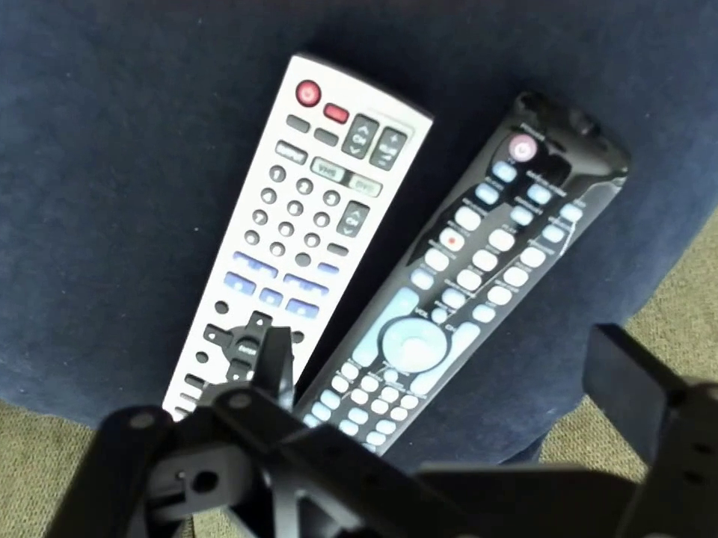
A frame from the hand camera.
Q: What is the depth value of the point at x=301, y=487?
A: Roughly 0.088 m.
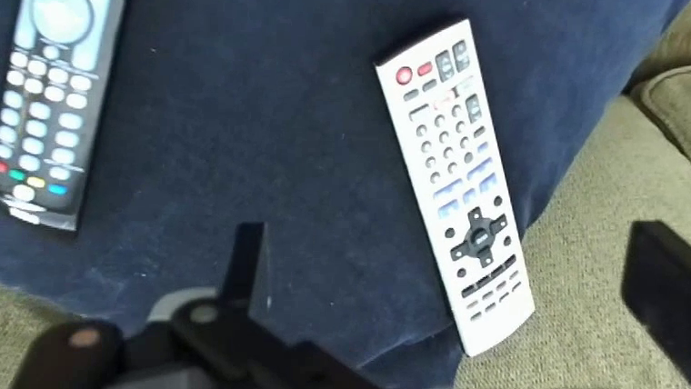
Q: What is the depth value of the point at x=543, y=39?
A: Roughly 0.334 m.
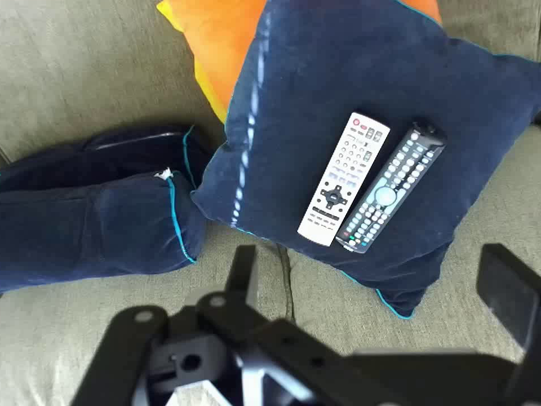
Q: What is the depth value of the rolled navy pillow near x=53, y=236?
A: Roughly 0.671 m.
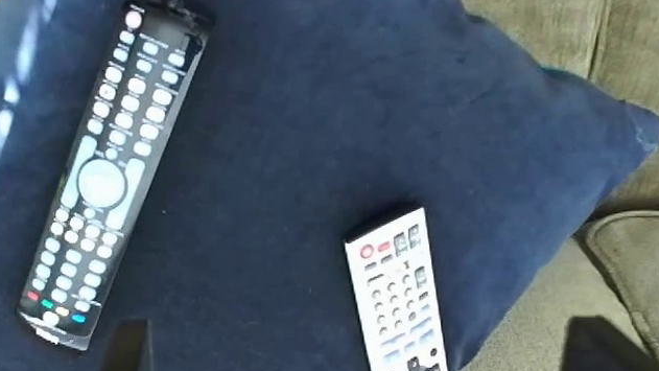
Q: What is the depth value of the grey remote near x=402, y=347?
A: Roughly 0.470 m.
